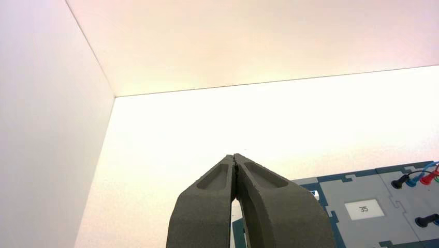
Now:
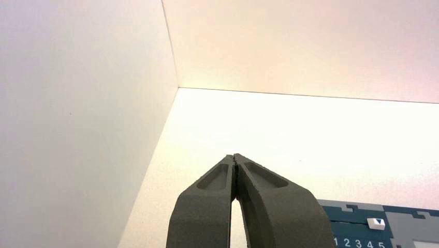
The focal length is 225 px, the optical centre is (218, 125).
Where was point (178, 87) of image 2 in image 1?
[115, 96]
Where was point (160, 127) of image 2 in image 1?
[99, 142]
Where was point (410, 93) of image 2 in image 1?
[335, 68]
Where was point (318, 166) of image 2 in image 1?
[262, 151]
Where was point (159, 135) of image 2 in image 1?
[100, 150]
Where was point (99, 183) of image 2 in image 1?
[23, 219]
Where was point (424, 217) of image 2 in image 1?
[351, 179]
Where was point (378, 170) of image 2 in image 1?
[316, 144]
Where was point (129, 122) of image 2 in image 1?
[54, 145]
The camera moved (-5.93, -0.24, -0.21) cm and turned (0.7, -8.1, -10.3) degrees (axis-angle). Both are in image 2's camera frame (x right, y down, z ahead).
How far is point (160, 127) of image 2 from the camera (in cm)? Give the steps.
Match in image 1: (99, 142)
Lens distortion: small
With the camera's turn undone = (99, 142) rotated by (-0.7, 8.1, 10.3) degrees = (136, 126)
Shift in x = 136 - 160 = -24 px
Pixels from centre = 136 - 218 = -82 px
Depth = (focal length * move right - pixels from centre * move ahead) / shift = (225 * (-5.93) - (-82) * (-0.21)) / (-24) = (-1334.25 - 17.22) / (-24) = -1351.47 / (-24) = 56.3 cm
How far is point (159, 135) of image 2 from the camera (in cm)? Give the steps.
Match in image 1: (100, 150)
Lens distortion: small
With the camera's turn undone = (100, 150) rotated by (-0.7, 8.1, 10.3) degrees = (135, 134)
Shift in x = 135 - 159 = -24 px
Pixels from centre = 135 - 218 = -83 px
Depth = (focal length * move right - pixels from centre * move ahead) / shift = (225 * (-5.93) - (-83) * (-0.21)) / (-24) = (-1334.25 - 17.43) / (-24) = -1351.68 / (-24) = 56.3 cm
